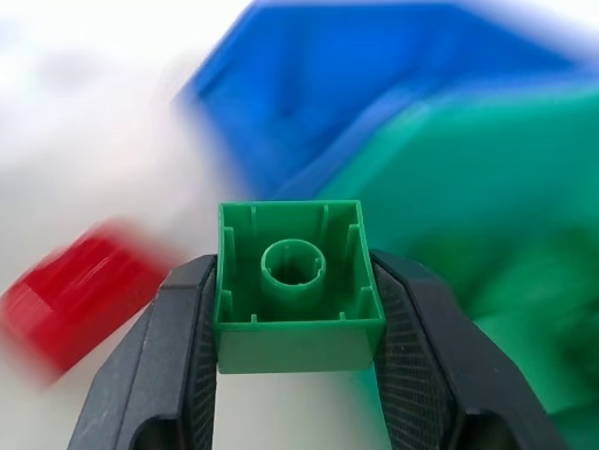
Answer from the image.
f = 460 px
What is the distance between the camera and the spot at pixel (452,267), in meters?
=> 0.174 meters.
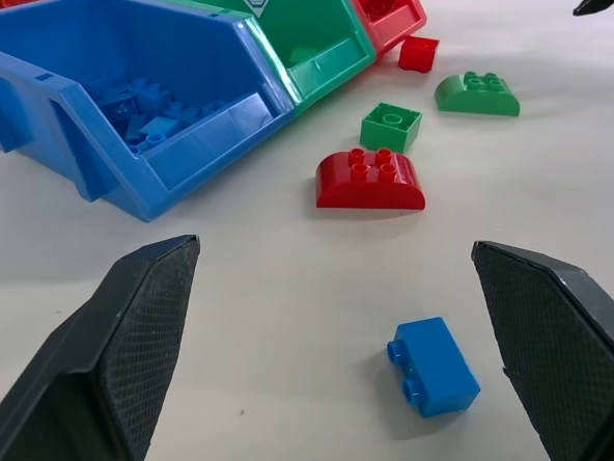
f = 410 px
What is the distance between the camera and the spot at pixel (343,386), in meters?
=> 0.157 meters.
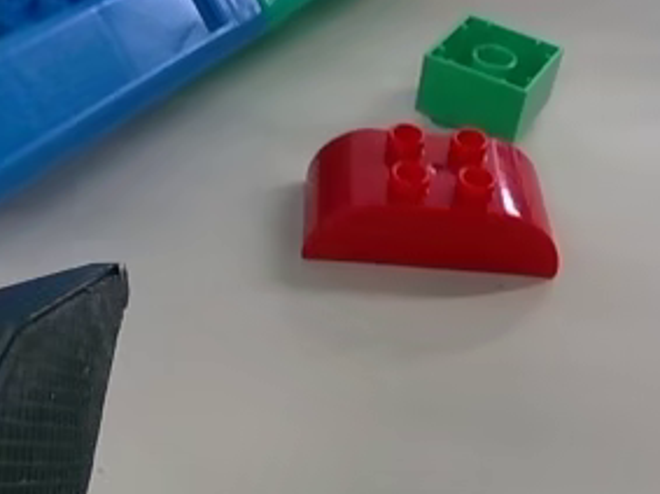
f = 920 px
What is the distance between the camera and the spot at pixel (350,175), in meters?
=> 0.222 meters.
